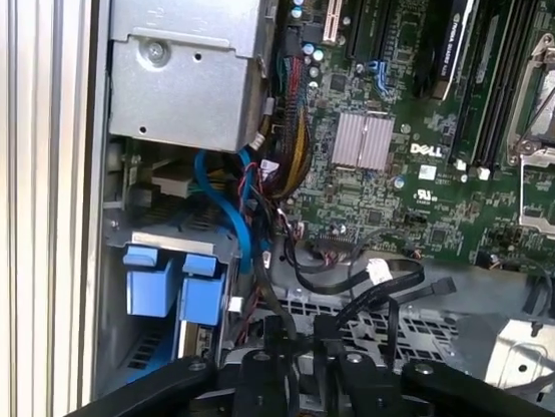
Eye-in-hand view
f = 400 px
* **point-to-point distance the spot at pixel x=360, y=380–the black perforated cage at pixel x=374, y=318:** 27.2 cm
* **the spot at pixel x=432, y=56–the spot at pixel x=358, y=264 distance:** 18.6 cm
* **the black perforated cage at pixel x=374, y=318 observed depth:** 35.6 cm
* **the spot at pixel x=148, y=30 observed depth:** 17.3 cm
